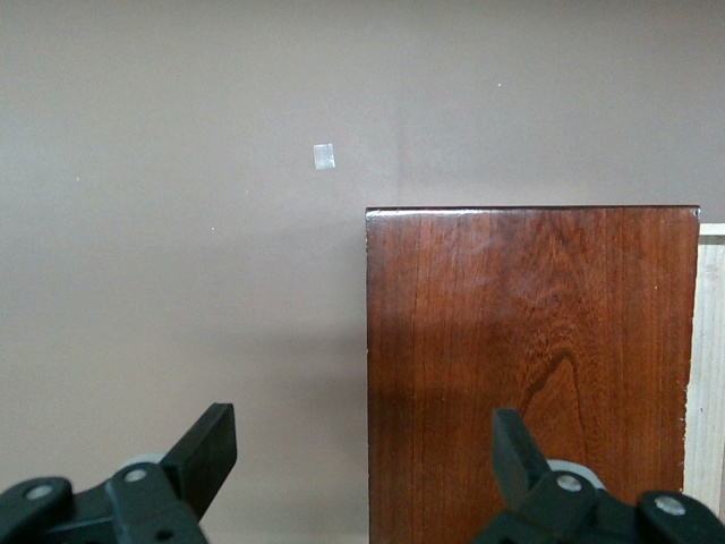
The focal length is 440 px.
1. Roughly how far is the spot at pixel [649, 220] from the spot at pixel [468, 127] in the actual scene? Tell me briefly.
Somewhere around 260 millimeters.
2. Looking at this photo, is the spot at pixel [518, 387] or the spot at pixel [468, 127] farther from where the picture was taken? Tell me briefly.
The spot at pixel [468, 127], by depth.
3. What's the distance from my viewpoint to the spot at pixel [487, 204]? Tell me briefly.
541 millimeters or so.
4. Can you tell me whether the spot at pixel [636, 302] or the spot at pixel [69, 42] is closer to the camera? Tell me briefly.
The spot at pixel [636, 302] is nearer the lens.
